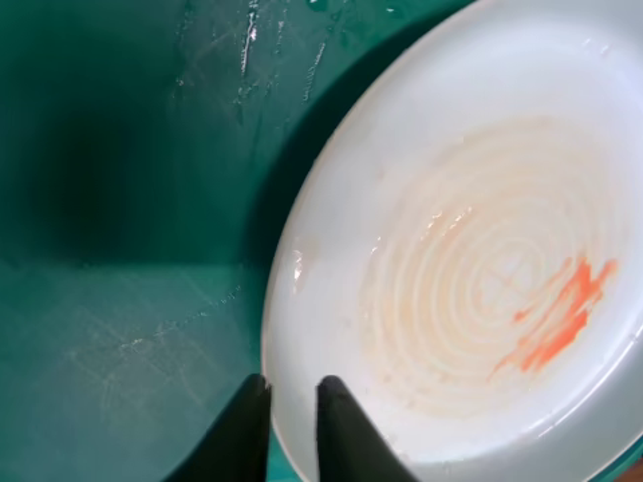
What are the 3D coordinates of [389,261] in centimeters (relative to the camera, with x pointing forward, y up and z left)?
(13.7, -0.6, -2.1)

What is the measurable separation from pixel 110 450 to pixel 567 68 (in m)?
0.180

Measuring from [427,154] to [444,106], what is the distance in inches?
0.55

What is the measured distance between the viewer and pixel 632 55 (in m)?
0.141

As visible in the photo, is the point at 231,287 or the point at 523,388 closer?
the point at 231,287

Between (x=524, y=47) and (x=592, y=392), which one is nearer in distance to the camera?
(x=524, y=47)

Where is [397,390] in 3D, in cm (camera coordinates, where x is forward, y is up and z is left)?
(15.6, -5.3, -2.7)

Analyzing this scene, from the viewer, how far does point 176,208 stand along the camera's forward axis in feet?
0.366

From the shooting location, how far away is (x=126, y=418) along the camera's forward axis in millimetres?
125

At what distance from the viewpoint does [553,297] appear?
0.169m

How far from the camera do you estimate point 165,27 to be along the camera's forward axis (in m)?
0.098

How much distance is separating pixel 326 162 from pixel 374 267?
37 millimetres

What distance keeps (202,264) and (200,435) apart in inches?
2.32

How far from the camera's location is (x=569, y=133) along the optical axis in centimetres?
14.5

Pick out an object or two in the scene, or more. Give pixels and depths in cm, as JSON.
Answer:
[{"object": "light blue plate", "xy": [493, 268], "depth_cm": 15.3}]

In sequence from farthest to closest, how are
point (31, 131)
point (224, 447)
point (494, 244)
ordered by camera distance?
point (494, 244) → point (31, 131) → point (224, 447)

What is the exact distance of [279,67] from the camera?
0.110 m

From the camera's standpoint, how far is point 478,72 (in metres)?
0.125
